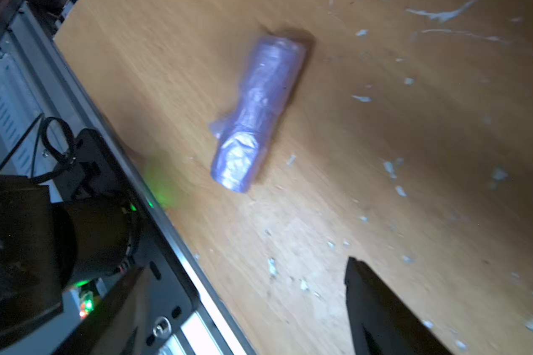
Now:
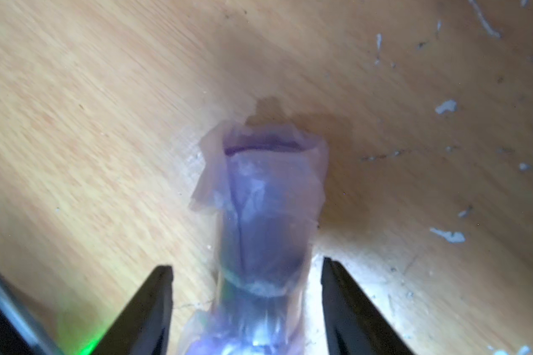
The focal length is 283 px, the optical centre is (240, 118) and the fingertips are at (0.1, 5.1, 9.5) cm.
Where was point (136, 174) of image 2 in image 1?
[203, 75]
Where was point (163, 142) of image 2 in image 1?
[221, 58]
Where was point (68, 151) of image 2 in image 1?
[168, 65]
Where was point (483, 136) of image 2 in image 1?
[379, 46]
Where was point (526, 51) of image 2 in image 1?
[399, 4]
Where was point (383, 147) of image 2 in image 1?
[330, 54]
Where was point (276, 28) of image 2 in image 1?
out of view
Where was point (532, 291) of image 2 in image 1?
[403, 125]
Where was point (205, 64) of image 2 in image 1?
[245, 16]
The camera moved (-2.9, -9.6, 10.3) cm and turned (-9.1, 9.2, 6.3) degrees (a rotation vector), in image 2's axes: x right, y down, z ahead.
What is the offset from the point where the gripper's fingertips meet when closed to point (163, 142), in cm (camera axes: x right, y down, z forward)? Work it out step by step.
In image 1: (221, 58)
Lens distortion: small
Corrected for the turn = (221, 58) rotated by (9.1, -9.2, -6.3) degrees = (163, 12)
Disparity in y = 12 - 142 = -130 px
Pixels from centre = 12 - 118 = -106 px
Depth = (focal length · move down - pixels from centre · move ahead) / disparity = (283 · (-9.6) - (-106) · 10.3) / (-130) = (-2716.8 - (-1091.8)) / (-130) = -1625 / (-130) = 12.5 cm
Right of the camera = (x - centre x) · depth / focal length = (163 - 240) · 12.5 / 283 = -3.4 cm
Down from the camera = (y - centre y) · depth / focal length = (142 - 118) · 12.5 / 283 = 1.1 cm
Offset = (right, down, depth) - fingertips = (-3.4, 1.1, 12.5) - (0.1, 5.1, 9.5) = (-3.5, -4.0, 3.0) cm
Between the fingers? no
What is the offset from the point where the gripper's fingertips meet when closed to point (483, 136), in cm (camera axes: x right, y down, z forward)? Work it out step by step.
In image 1: (379, 46)
Lens distortion: small
Corrected for the turn = (379, 46) rotated by (9.1, -9.2, -6.3) degrees = (322, -11)
Disparity in x = 322 - 483 = -161 px
Pixels from centre = 322 - 240 = 82 px
Depth = (focal length · move right - pixels from centre · move ahead) / disparity = (283 · (-2.9) - 82 · 10.3) / (-161) = (-820.7 - 844.6) / (-161) = -1665.3 / (-161) = 10.3 cm
Right of the camera = (x - centre x) · depth / focal length = (483 - 240) · 10.3 / 283 = 8.8 cm
Down from the camera = (y - centre y) · depth / focal length = (136 - 118) · 10.3 / 283 = 0.7 cm
Offset = (right, down, depth) - fingertips = (8.8, 0.7, 10.3) - (0.1, 5.1, 9.5) = (8.7, -4.4, 0.8) cm
Between the fingers? no
